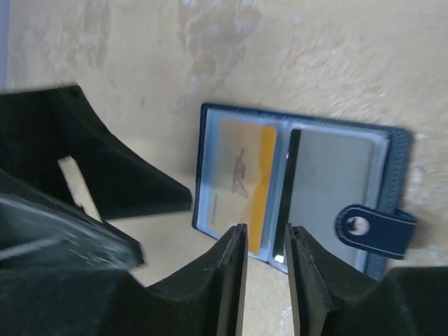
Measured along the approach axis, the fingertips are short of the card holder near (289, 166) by 6.4 cm.
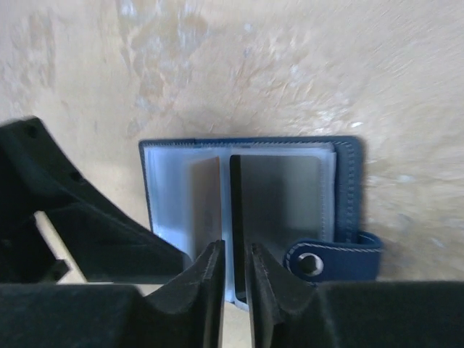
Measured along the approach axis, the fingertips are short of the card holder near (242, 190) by 3.4 cm.
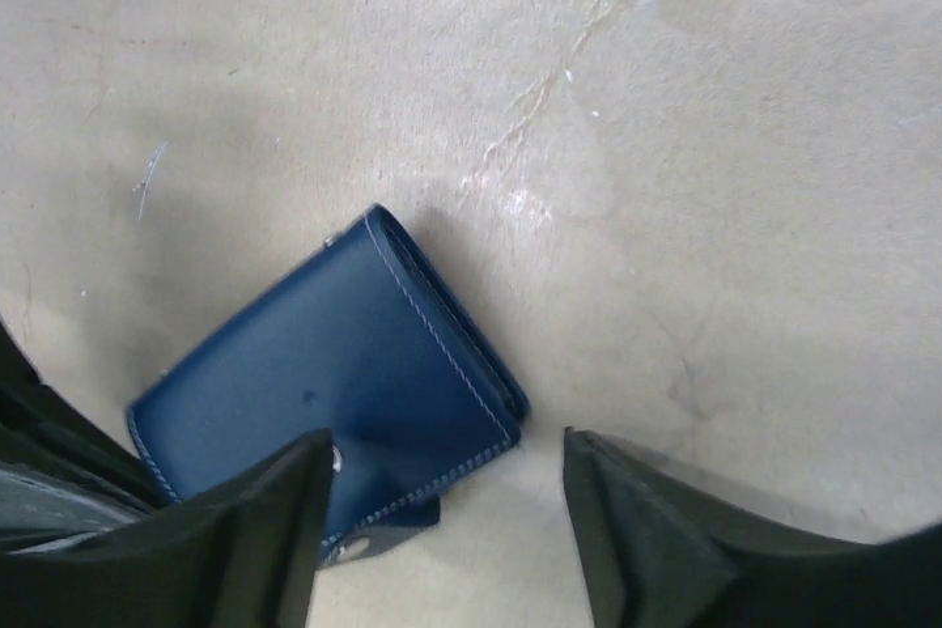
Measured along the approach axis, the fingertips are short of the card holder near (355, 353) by 1.6 cm.
